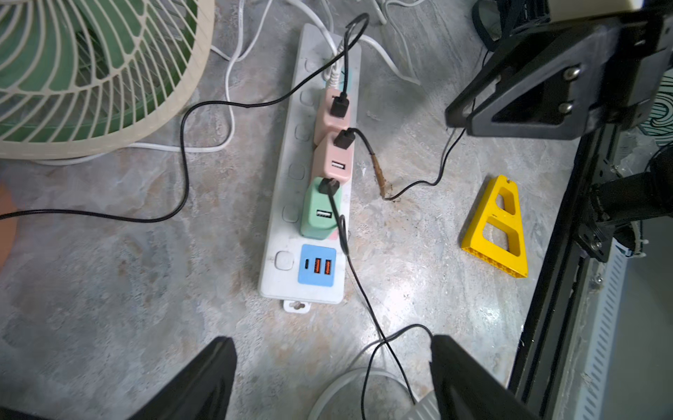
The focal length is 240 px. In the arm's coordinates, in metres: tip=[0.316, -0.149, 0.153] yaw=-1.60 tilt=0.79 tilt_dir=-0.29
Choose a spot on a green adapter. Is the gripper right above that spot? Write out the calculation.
Green adapter: pixel (319, 222)
Where the gripper would land: (296, 311)
Gap right in the image ≈ 0.008 m
Gap up in the image ≈ 0.066 m
Image right, in the arm's axes = (cos(yaw), sin(yaw)) = (cos(-1.60), sin(-1.60)) = (-0.029, -1.000)
Image up, in the arm's axes = (-sin(yaw), cos(yaw)) = (1.000, -0.029)
Move = gap right · image right + gap up · image up = 0.008 · (-0.029, -1.000) + 0.066 · (1.000, -0.029) = (0.066, -0.010) m
New position = tip + move = (0.316, -0.149) + (0.066, -0.010) = (0.382, -0.159) m
Distance to move = √(0.066² + (-0.010)²) = 0.067 m
Lined up (within 0.02 m)? 0.067 ≥ 0.02, so no
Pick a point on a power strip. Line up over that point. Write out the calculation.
Power strip: pixel (281, 264)
Where the gripper would land: (296, 311)
Gap right in the image ≈ -0.017 m
Gap up in the image ≈ 0.039 m
Image right, in the arm's axes = (cos(yaw), sin(yaw)) = (cos(-1.60), sin(-1.60)) = (-0.029, -1.000)
Image up, in the arm's axes = (-sin(yaw), cos(yaw)) = (1.000, -0.029)
Move = gap right · image right + gap up · image up = -0.017 · (-0.029, -1.000) + 0.039 · (1.000, -0.029) = (0.039, 0.016) m
New position = tip + move = (0.316, -0.149) + (0.039, 0.016) = (0.355, -0.133) m
Distance to move = √(0.039² + 0.016²) = 0.042 m
Already lined up (within 0.02 m)? 0.042 ≥ 0.02, so no
